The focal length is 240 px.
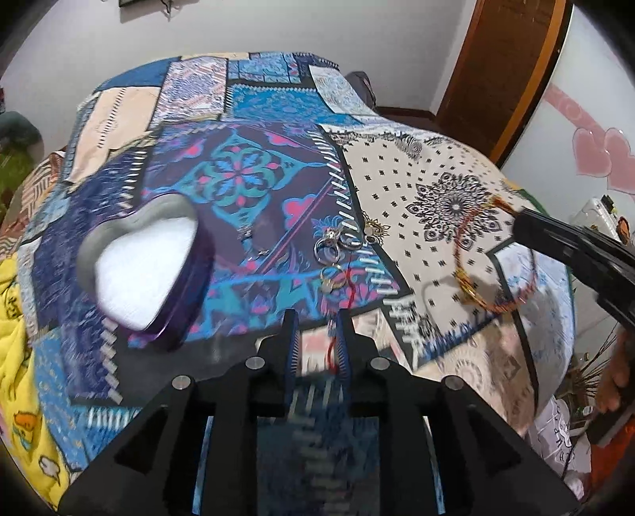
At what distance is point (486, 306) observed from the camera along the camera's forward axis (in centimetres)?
16.8

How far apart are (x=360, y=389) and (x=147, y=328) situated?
0.334ft

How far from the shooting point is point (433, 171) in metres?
0.262

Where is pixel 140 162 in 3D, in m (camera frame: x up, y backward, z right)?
(0.096, -0.188, -0.184)

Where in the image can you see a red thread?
(331, 363)

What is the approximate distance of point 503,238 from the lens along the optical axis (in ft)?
0.586

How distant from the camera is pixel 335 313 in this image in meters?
0.157

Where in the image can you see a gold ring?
(331,278)

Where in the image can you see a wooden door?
(508, 60)

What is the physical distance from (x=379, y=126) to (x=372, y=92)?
50.27 inches

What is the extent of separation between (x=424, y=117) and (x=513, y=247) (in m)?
2.196

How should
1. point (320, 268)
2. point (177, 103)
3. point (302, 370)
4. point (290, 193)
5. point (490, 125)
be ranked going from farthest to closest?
point (490, 125) → point (177, 103) → point (290, 193) → point (320, 268) → point (302, 370)

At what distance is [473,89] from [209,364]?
2.156m

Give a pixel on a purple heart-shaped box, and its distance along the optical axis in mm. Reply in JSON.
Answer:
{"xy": [147, 258], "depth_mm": 125}

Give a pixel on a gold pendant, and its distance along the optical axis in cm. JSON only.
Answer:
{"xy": [375, 228], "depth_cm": 21.3}

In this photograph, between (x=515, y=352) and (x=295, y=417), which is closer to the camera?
(x=295, y=417)

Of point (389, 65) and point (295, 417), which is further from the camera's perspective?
point (389, 65)

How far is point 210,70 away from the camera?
1.444 feet

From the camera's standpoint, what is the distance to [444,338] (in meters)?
0.154

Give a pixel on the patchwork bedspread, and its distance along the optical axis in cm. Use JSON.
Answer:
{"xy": [397, 167], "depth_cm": 25.6}

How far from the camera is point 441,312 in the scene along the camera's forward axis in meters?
0.172

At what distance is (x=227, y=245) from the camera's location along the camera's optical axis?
0.548ft

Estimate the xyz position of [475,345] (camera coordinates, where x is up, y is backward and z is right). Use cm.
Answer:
(-7.1, -15.5, 12.4)
